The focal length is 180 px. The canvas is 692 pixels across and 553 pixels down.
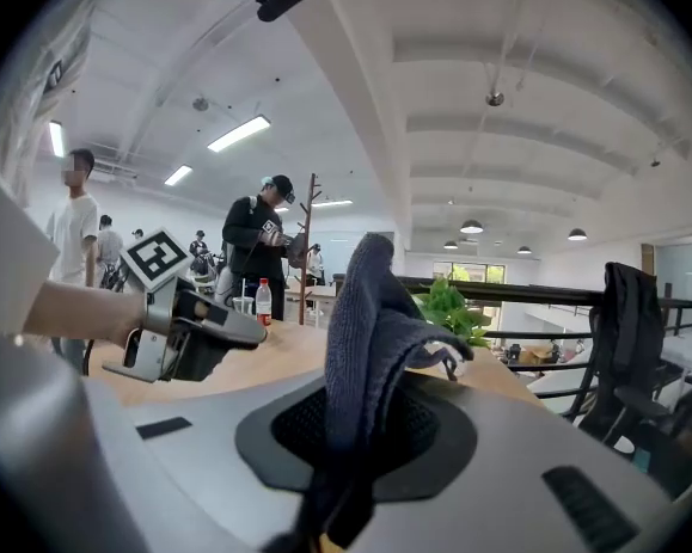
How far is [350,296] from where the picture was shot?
0.08 meters

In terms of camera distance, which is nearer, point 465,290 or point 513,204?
point 465,290

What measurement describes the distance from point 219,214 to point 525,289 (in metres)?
6.26

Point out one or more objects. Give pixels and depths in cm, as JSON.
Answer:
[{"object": "cloth", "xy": [360, 323], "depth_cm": 8.0}]

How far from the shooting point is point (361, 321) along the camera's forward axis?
80 mm

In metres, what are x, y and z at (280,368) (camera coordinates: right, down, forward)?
(-0.179, 0.246, 0.443)

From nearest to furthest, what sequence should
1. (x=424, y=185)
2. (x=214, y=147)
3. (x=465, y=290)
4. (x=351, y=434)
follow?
1. (x=351, y=434)
2. (x=465, y=290)
3. (x=214, y=147)
4. (x=424, y=185)

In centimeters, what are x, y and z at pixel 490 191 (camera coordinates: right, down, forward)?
(358.0, -216.4, 352.6)

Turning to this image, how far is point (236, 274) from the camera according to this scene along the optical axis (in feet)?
3.69

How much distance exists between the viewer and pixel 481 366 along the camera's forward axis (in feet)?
1.47

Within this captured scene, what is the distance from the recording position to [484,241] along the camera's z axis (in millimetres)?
5244

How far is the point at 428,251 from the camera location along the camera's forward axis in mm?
6215

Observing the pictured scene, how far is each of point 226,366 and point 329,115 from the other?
348.9 cm

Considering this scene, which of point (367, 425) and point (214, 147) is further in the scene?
point (214, 147)

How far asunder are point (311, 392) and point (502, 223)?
278.43 inches

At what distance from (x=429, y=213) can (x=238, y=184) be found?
18.870 ft

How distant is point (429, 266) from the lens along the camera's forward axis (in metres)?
6.11

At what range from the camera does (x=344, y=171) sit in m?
4.03
